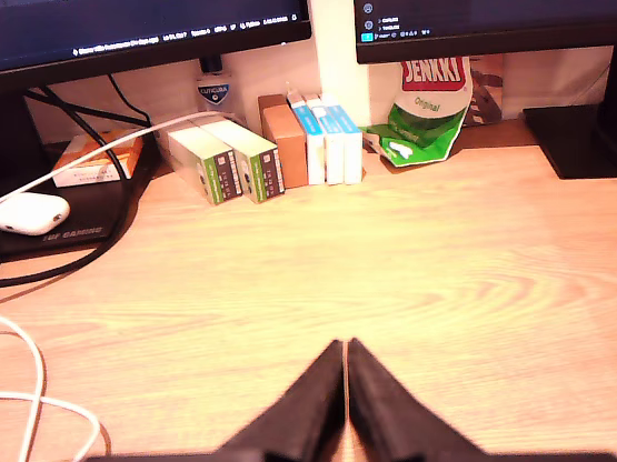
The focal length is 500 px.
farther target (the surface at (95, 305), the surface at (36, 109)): the surface at (36, 109)
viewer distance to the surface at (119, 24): 17.3 in
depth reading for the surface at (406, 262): 14.6 in
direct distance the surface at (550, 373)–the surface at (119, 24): 16.6 in
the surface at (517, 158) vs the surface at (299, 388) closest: the surface at (299, 388)
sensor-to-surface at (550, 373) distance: 10.5 in
